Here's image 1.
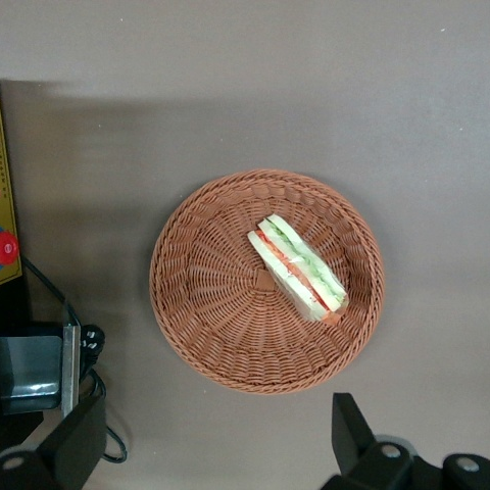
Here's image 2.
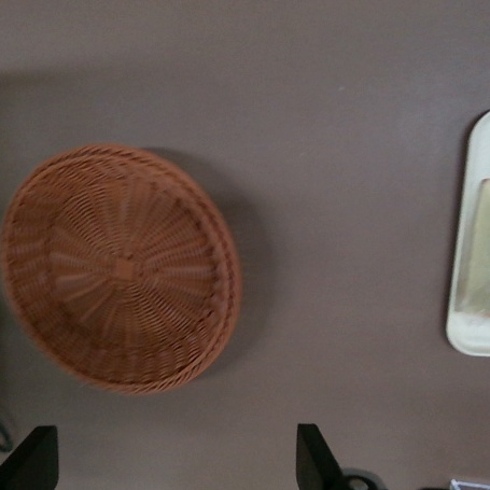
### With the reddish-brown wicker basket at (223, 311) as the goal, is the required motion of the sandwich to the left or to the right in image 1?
left

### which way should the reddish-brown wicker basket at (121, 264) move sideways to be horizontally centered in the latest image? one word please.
right

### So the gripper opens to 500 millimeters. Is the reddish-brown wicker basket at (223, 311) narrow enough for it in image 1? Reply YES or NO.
YES

